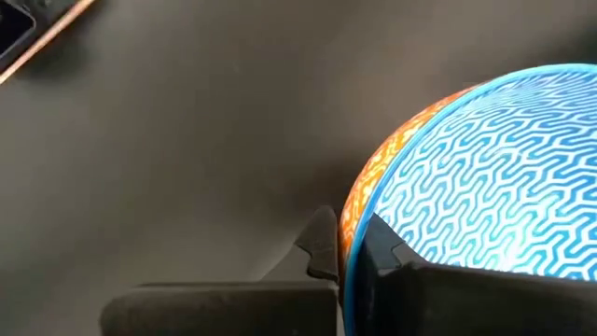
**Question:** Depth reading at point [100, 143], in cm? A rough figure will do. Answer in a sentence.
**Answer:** Point [100, 143] has a depth from the camera of 17 cm.

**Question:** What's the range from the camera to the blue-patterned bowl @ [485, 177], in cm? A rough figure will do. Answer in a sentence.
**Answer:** The distance from the camera to the blue-patterned bowl @ [485, 177] is 12 cm.

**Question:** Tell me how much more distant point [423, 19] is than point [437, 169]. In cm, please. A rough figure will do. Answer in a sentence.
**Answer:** The extra depth of point [423, 19] over point [437, 169] is 8 cm.

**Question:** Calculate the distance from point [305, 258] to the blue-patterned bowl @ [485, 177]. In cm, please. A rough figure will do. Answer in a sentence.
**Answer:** The direct distance between point [305, 258] and the blue-patterned bowl @ [485, 177] works out to 9 cm.

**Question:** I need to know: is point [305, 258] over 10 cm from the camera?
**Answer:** no

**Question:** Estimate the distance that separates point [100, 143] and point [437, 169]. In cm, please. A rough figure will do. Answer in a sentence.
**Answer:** The real-world distance between point [100, 143] and point [437, 169] is approximately 18 cm.

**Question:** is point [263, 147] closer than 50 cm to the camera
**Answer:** yes

